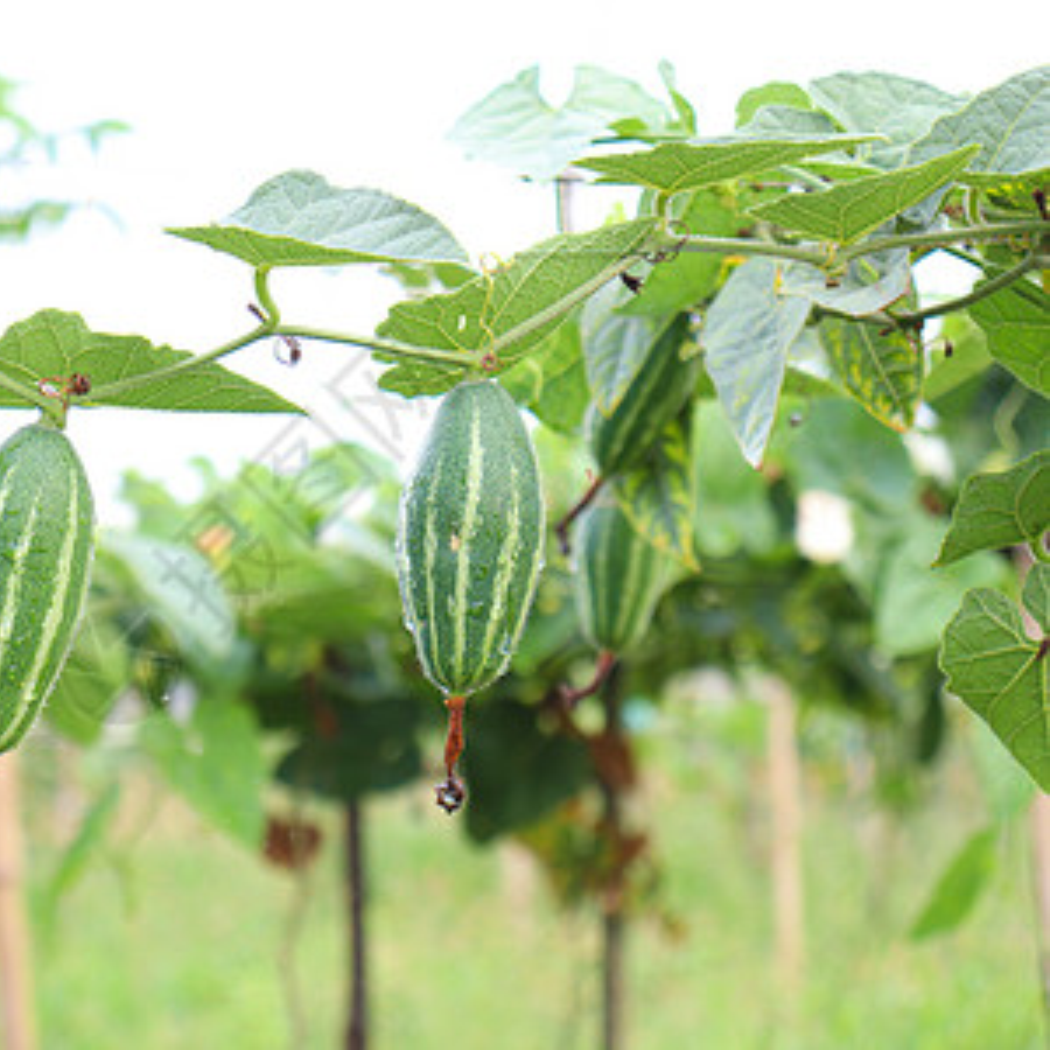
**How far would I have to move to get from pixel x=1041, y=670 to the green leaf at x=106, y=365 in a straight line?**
Roughly 23.9 cm.

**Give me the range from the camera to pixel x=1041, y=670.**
Roughly 56.3 cm.

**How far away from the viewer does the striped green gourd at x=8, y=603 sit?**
Roughly 48.5 cm.

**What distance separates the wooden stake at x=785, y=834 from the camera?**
Roughly 258.7 cm.

